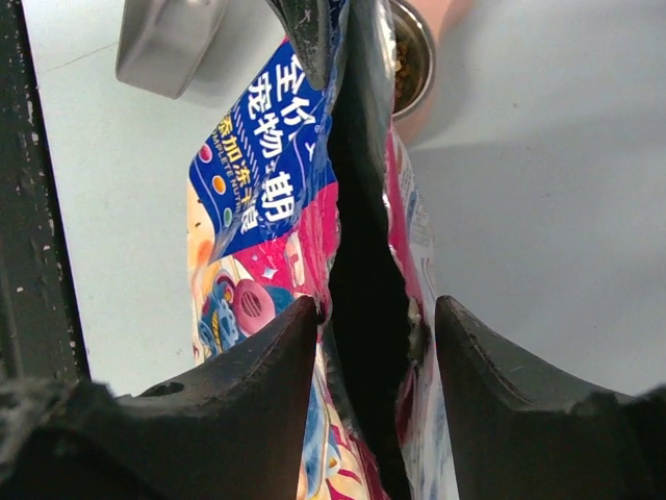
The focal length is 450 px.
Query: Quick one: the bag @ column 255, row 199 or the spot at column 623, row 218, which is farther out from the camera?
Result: The spot at column 623, row 218, by depth.
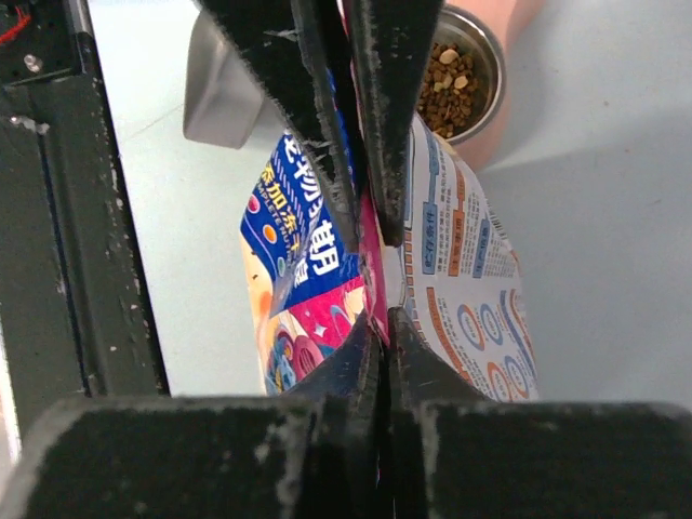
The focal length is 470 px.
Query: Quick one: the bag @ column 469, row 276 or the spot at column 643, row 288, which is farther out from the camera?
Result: The spot at column 643, row 288, by depth.
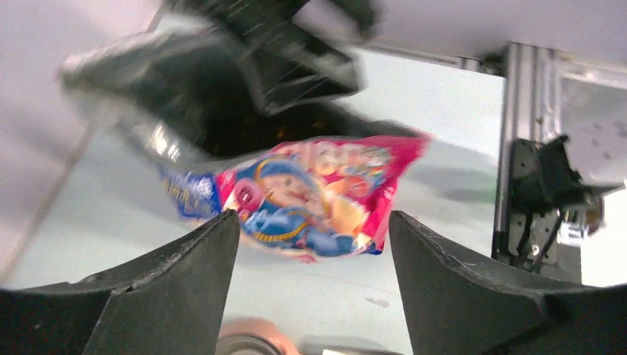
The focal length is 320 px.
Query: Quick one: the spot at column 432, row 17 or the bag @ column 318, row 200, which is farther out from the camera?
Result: The spot at column 432, row 17, by depth.
